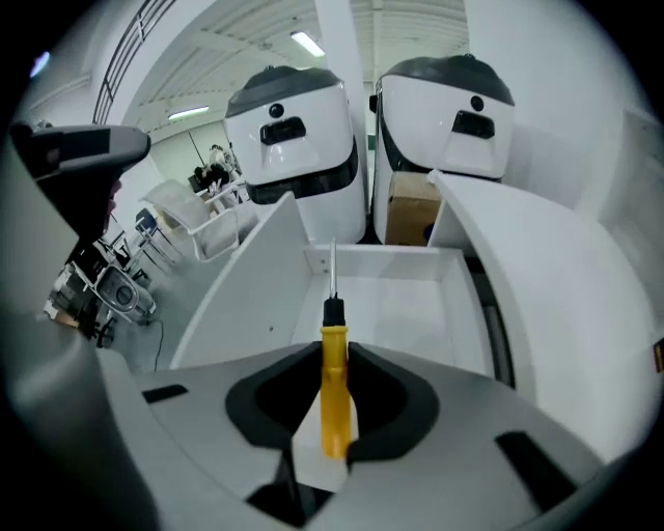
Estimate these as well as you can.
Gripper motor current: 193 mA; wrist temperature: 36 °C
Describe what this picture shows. A gripper holds a yellow-handled screwdriver in front of an open white compartment, with two white machines with dark tops behind it and chairs off to the left.
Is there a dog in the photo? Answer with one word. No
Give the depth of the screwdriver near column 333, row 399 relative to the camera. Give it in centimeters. Approx. 9.3 cm.
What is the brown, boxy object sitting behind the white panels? It is a cardboard box.
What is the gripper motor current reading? 193 mA
